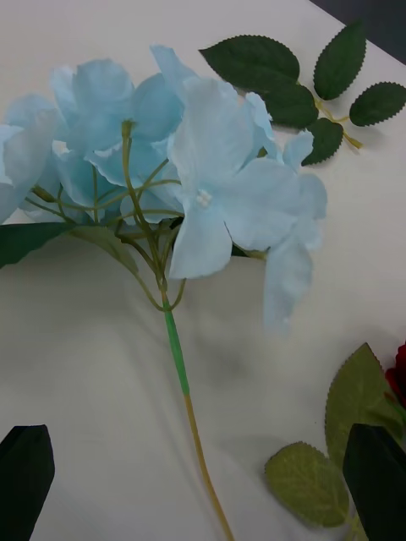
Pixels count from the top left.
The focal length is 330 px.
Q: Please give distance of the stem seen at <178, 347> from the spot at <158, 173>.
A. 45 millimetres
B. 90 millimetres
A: B. 90 millimetres
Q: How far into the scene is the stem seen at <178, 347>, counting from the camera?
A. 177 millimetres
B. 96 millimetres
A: A. 177 millimetres
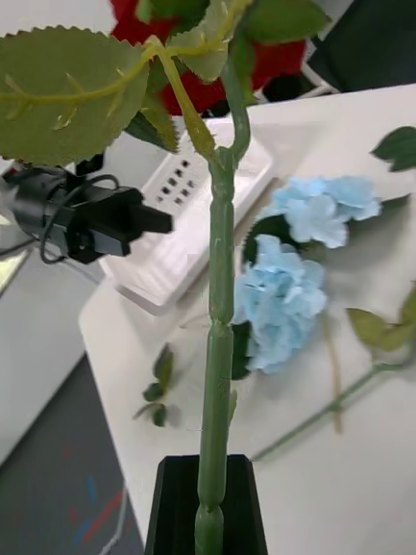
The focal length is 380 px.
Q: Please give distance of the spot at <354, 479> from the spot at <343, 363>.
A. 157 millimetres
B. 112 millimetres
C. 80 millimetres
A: B. 112 millimetres
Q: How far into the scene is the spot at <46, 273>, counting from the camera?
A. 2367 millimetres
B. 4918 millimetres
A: A. 2367 millimetres
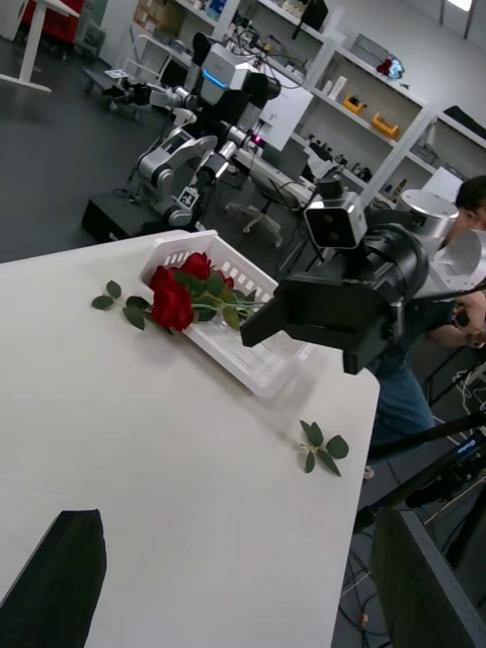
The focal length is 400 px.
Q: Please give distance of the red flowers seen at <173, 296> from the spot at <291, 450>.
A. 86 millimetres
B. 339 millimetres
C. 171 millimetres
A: B. 339 millimetres
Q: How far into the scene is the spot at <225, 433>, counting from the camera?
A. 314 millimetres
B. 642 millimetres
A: B. 642 millimetres
